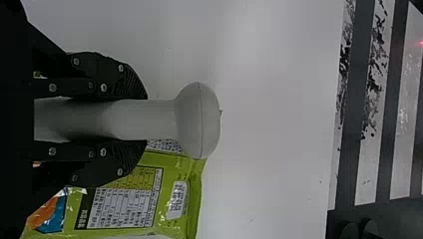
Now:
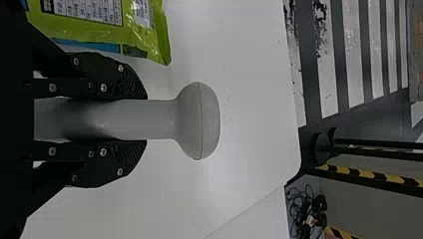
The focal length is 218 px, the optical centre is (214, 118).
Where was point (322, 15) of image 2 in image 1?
[375, 96]
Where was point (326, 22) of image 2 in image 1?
[378, 104]
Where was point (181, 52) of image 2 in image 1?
[210, 206]
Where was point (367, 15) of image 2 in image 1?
out of view
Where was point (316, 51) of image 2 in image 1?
[361, 132]
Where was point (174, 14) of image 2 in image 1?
[213, 167]
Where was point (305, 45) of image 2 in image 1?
[350, 124]
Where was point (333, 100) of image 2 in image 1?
[372, 187]
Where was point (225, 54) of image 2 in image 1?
[258, 202]
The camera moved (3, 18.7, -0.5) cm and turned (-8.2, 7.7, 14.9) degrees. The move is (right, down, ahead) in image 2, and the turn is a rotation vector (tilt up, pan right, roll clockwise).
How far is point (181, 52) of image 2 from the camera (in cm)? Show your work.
Same point in image 1: (210, 206)
Lens distortion: small
Corrected for the turn = (210, 206) rotated by (8.2, -7.7, -14.9) degrees = (200, 174)
Shift in y = 174 - 52 = 122 px
Pixels from centre = 174 - 118 = 56 px
Depth = (focal length × move down - pixels from centre × move ahead) / shift = (218 × 18.7 - 56 × (-0.5)) / 122 = (4076.6 - (-28)) / 122 = 4104.6 / 122 = 33.6 cm
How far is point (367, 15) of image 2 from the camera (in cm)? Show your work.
Same point in image 1: out of view, so can't triangulate
Depth ≈ 311.6 cm
